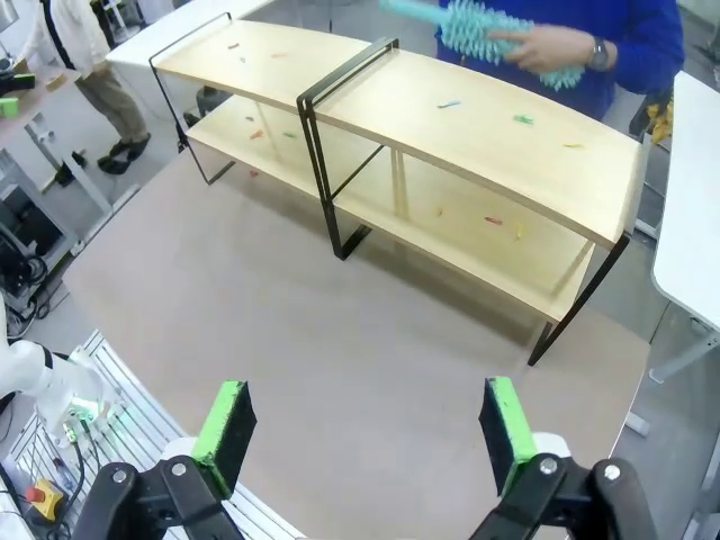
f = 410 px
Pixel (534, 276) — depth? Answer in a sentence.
From the lens, pixel (534, 276) is about 53.3 cm away.
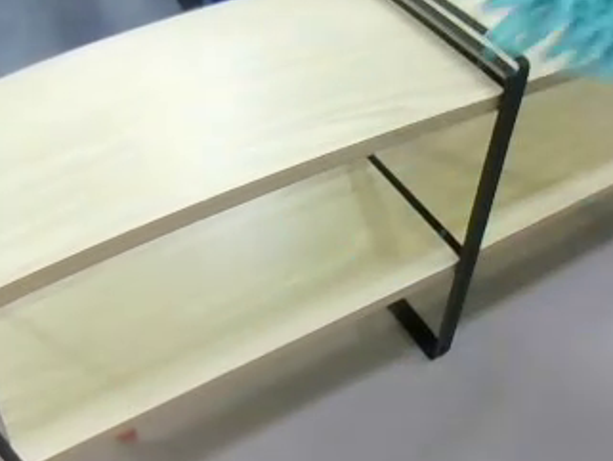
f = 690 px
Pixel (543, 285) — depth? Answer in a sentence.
From the lens, pixel (543, 285) is about 77.6 cm away.
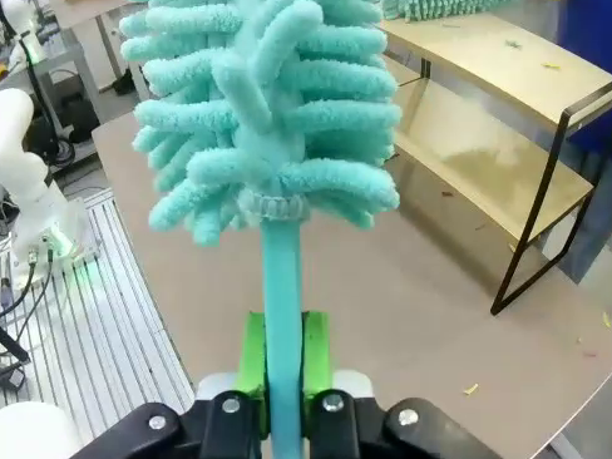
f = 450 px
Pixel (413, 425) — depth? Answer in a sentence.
From the lens, pixel (413, 425) is about 9.1 cm away.
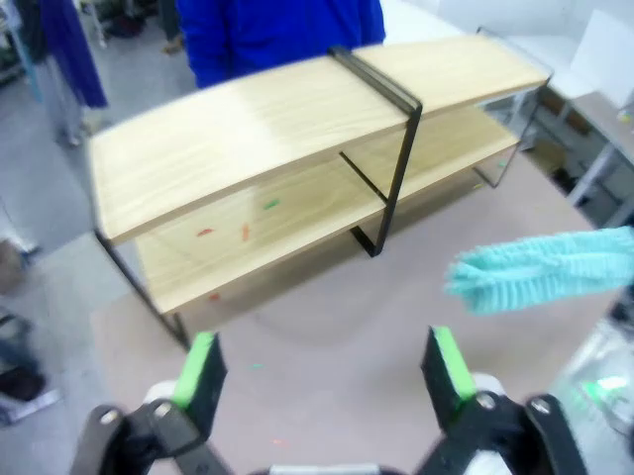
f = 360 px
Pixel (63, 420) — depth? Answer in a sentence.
From the lens, pixel (63, 420) is about 116.5 cm away.
